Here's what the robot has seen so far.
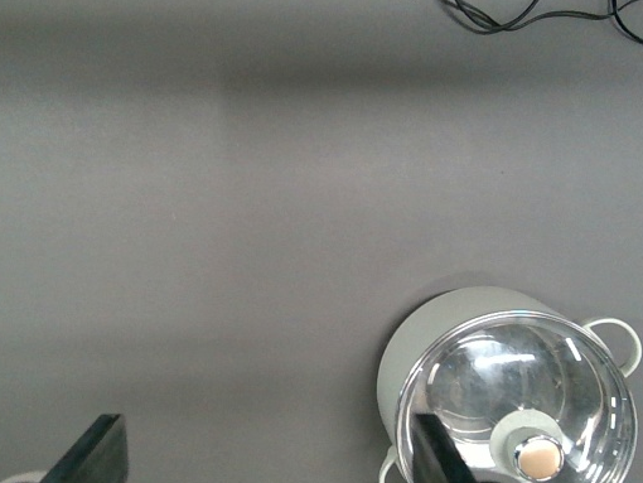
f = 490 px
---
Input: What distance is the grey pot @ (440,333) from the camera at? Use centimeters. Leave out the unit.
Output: 49.7
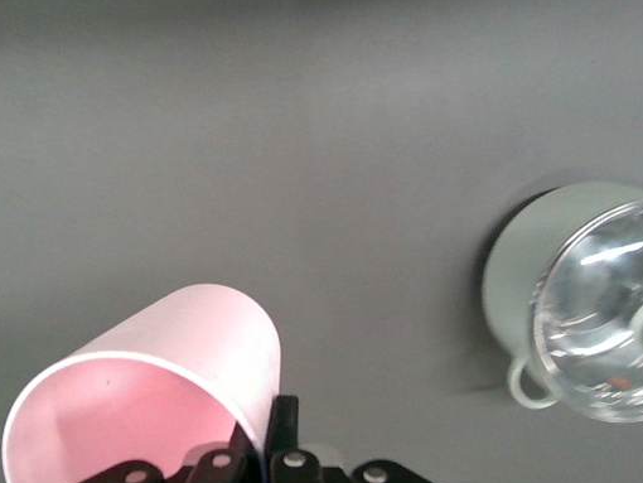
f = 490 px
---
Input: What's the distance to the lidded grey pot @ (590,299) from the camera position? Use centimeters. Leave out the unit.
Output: 60.6
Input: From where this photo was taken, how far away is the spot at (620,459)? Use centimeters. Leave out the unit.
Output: 73.1
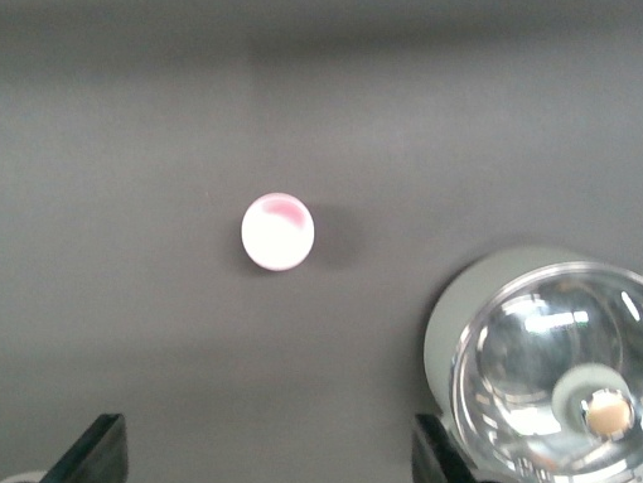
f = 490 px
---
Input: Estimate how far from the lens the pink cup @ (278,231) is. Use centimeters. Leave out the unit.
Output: 52.9
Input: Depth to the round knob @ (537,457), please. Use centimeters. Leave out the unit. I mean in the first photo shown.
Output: 43.1
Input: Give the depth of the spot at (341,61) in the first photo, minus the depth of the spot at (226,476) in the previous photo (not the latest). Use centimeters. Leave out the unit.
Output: 47.6
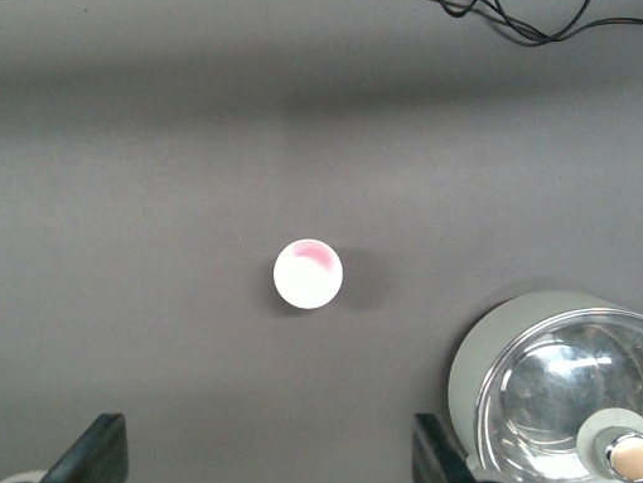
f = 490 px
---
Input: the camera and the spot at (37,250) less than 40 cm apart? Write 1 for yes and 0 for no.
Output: 0
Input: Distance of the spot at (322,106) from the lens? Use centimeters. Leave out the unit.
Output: 62.1
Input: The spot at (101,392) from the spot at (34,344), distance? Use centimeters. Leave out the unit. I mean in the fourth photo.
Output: 11.3
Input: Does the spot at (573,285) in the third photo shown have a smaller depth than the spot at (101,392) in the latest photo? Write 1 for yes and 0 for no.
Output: 1
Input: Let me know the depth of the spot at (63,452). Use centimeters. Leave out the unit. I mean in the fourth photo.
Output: 63.0
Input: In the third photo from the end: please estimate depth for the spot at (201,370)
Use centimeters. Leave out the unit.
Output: 14.1
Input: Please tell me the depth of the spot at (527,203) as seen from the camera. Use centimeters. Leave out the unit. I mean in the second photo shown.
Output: 62.0
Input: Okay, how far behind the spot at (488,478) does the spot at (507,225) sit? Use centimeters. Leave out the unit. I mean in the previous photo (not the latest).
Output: 9.6
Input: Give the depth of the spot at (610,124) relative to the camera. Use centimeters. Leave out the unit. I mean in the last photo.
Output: 61.3
